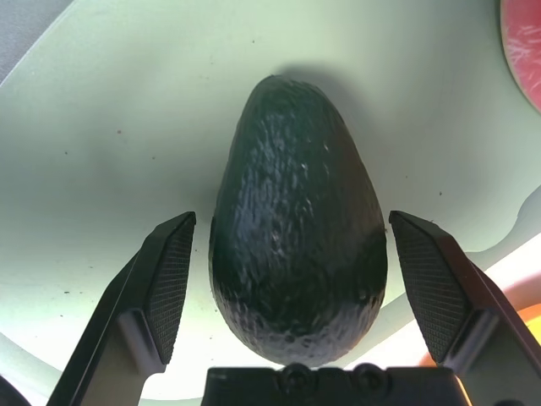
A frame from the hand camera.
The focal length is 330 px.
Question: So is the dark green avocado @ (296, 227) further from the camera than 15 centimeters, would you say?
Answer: No.

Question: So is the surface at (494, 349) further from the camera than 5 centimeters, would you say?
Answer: Yes.

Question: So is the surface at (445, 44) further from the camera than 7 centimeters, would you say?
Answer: Yes.

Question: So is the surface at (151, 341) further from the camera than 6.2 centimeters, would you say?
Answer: Yes.

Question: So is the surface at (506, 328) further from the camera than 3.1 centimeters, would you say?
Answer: Yes.

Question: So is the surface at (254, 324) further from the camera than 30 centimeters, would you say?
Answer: No.

